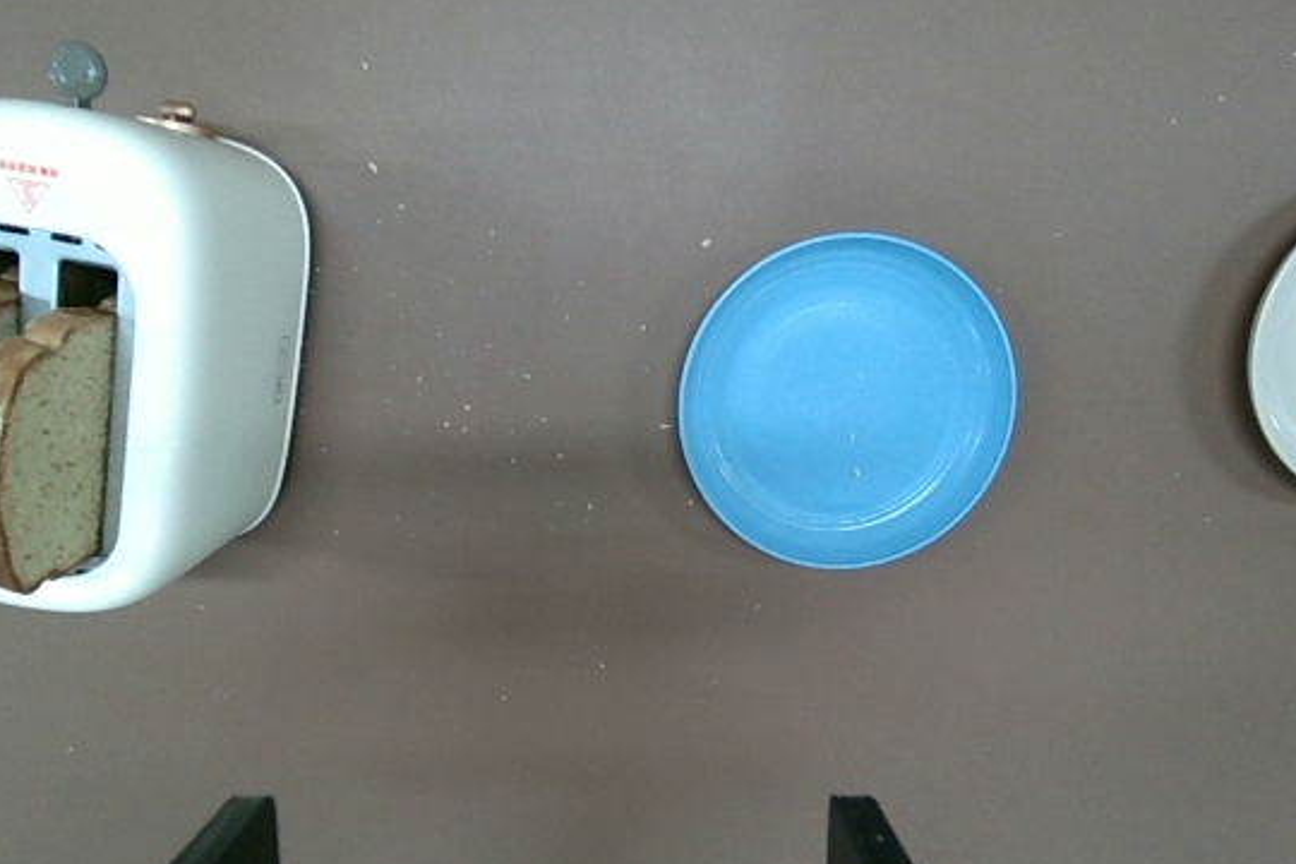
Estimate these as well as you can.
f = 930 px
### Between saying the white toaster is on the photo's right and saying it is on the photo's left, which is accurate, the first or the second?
the second

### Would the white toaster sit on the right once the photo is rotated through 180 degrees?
yes

